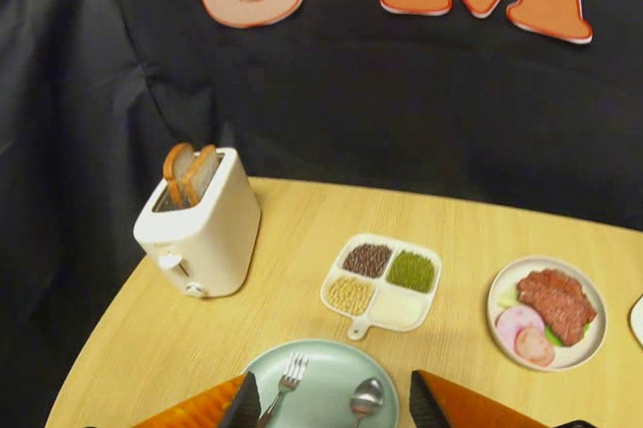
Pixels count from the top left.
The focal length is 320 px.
**Which side of the fork at pixel (298,362) is the inner side, facing the white toaster at pixel (197,239), in the image, right or left?**
left

**If this photo were printed on clear film and viewed from the back, would the white toaster at pixel (197,239) be on the right or left of the fork at pixel (298,362)?**
right

